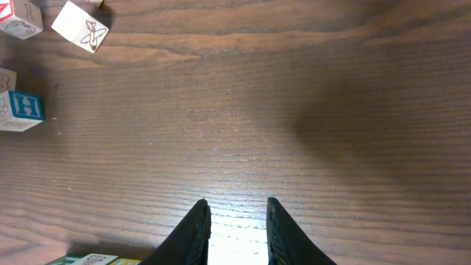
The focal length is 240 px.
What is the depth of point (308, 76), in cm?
19.4
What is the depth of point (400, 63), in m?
0.179
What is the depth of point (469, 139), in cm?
16.5
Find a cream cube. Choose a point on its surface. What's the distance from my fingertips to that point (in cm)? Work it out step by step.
Where the fingertips would meet: at (232, 219), depth: about 9.5 cm
Cream cube: at (79, 28), depth: about 21.5 cm
Forward = object depth - fingertip depth = 21.5 - 9.5 = 12.0 cm
Right of the fingertips: about -14.0 cm
Down from the fingertips: about -12.8 cm
Total distance = sqrt(forward^2 + right^2 + down^2) = sqrt(12.0^2 + (-14.0)^2 + (-12.8)^2) = 22.4 cm
